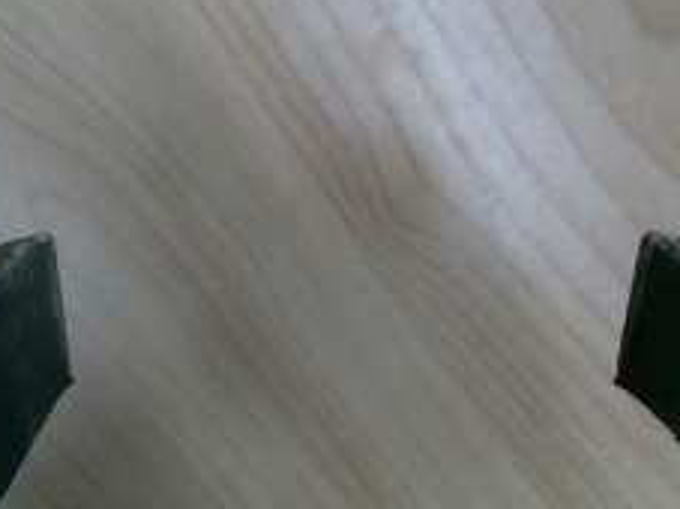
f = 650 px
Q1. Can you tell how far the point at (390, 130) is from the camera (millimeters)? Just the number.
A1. 126

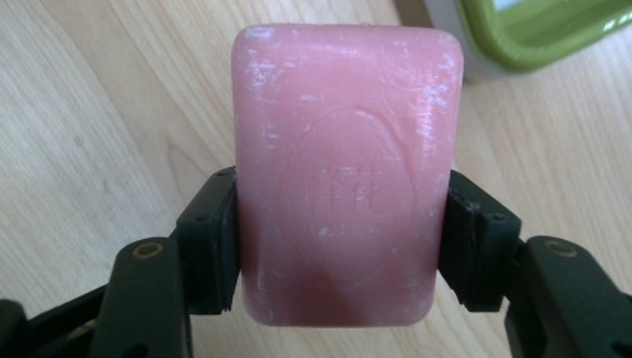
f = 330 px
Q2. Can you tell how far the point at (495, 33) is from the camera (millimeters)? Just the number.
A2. 109

